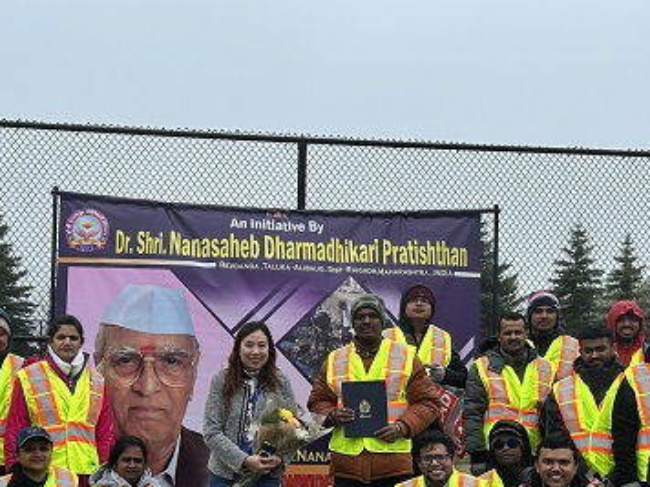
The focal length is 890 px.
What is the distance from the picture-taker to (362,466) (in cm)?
539

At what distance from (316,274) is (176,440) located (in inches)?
68.3

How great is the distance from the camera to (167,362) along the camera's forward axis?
6.83 m

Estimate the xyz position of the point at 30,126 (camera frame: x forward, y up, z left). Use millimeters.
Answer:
(6659, 863, 2202)

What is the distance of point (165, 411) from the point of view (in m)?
6.80

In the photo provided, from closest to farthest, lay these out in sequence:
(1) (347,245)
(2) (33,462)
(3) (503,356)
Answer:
(2) (33,462) → (3) (503,356) → (1) (347,245)

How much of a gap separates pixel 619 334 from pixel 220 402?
2.68 meters

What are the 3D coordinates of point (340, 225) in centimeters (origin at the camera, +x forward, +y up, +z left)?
(728, 13, -12)

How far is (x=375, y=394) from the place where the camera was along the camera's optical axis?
5436 millimetres

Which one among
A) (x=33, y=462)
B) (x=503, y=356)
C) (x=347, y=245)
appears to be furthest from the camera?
(x=347, y=245)

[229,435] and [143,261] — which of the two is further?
[143,261]

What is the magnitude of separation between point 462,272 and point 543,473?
8.83 ft

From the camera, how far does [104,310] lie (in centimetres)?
675

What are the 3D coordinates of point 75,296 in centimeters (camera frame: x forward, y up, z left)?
(670, -40, 191)

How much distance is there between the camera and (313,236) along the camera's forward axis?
7220 millimetres

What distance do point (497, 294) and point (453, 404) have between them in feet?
4.40

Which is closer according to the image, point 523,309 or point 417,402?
point 417,402

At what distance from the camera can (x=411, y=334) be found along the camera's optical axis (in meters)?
6.30

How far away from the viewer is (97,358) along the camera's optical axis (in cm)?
668

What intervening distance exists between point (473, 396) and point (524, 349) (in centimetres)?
48

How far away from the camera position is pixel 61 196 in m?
6.75

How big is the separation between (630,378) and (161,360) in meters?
3.39

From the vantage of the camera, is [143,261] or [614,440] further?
[143,261]
